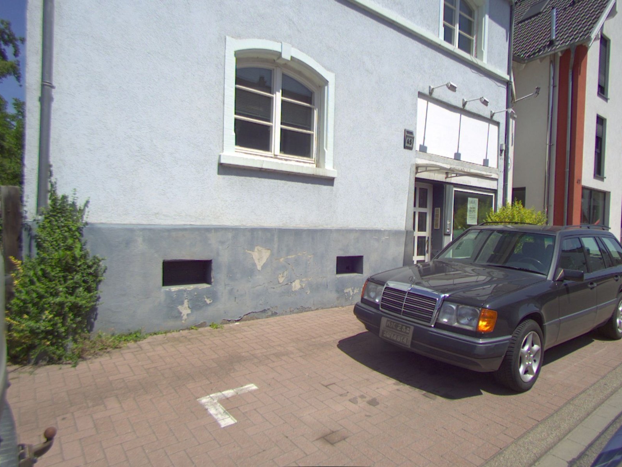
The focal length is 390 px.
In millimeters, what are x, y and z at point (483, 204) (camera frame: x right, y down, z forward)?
(4383, -691, 9563)

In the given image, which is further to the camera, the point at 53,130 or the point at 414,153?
the point at 414,153

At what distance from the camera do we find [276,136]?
5.78 m

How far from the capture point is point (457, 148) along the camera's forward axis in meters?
8.18

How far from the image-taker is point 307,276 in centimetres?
584

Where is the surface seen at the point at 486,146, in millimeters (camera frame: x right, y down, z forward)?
(4126, -1952, 8836)

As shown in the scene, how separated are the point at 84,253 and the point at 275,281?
236cm

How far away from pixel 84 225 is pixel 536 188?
46.6ft

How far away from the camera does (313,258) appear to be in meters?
5.93

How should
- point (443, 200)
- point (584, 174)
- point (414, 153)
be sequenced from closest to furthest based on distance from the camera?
point (414, 153)
point (443, 200)
point (584, 174)

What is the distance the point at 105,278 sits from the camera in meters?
4.14

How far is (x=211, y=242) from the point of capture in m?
4.95

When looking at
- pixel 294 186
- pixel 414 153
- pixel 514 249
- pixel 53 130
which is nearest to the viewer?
pixel 53 130

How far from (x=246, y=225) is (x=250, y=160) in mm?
843

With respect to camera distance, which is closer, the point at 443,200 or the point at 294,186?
the point at 294,186

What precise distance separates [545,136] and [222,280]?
43.1 feet

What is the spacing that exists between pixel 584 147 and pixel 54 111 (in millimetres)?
14746

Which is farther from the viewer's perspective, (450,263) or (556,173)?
(556,173)

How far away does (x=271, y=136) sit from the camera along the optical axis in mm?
5762

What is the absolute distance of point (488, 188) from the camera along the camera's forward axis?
8.96 meters

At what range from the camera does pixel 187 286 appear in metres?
4.80

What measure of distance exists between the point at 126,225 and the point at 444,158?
6.12m

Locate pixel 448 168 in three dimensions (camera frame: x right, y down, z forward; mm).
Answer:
(2920, -1316, 8017)
